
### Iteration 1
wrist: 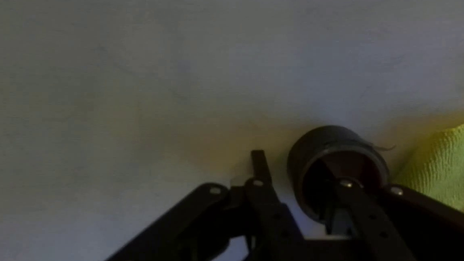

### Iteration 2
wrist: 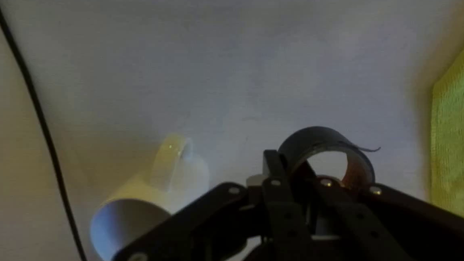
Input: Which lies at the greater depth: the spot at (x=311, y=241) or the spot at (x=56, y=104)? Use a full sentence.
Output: As for the spot at (x=311, y=241) and the spot at (x=56, y=104), the farther away is the spot at (x=56, y=104).
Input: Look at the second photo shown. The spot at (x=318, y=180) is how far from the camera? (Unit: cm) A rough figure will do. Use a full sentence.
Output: As far as I can tell, the spot at (x=318, y=180) is 13 centimetres from the camera.
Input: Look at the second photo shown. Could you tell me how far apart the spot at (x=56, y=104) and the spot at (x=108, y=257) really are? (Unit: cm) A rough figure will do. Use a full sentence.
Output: The spot at (x=108, y=257) lies at a distance from the spot at (x=56, y=104) of about 18 centimetres.
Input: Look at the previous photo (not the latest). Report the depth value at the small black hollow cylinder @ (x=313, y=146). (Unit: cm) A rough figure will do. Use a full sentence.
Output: The estimated depth of the small black hollow cylinder @ (x=313, y=146) from the camera is 15 centimetres.
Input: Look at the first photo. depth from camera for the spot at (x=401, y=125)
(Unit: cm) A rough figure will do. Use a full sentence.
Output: From where the picture was taken, the spot at (x=401, y=125) is about 16 centimetres away.
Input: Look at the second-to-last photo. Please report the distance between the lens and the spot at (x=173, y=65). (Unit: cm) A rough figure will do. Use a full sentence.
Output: The estimated depth of the spot at (x=173, y=65) from the camera is 16 centimetres.
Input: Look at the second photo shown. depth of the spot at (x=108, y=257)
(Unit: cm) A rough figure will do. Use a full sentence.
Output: In camera coordinates, the spot at (x=108, y=257) has a depth of 23 centimetres.
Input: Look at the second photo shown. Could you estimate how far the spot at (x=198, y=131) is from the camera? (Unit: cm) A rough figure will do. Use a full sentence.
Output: The spot at (x=198, y=131) has a depth from the camera of 30 centimetres.
